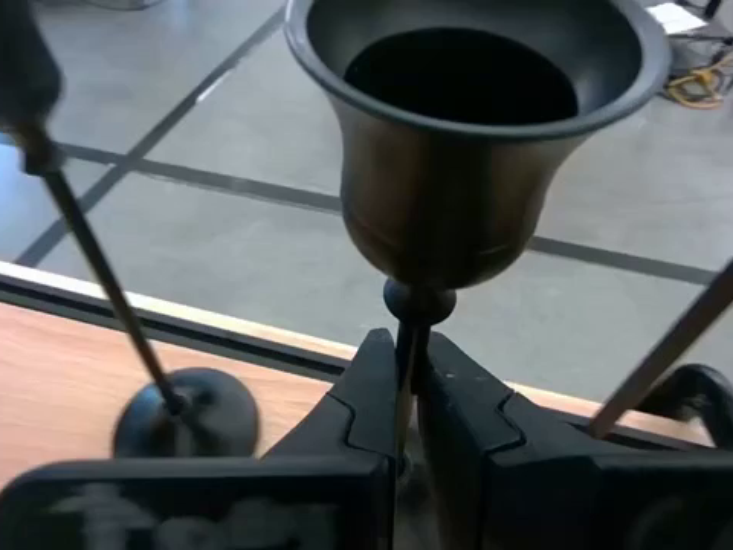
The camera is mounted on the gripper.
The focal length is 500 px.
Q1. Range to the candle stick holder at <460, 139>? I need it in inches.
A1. 2.3 in

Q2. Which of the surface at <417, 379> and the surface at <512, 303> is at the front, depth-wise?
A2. The surface at <417, 379>

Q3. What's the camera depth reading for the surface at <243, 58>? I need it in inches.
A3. 97.3 in

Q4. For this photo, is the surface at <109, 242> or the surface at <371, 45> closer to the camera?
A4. The surface at <371, 45>

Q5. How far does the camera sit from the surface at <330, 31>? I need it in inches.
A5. 3.1 in

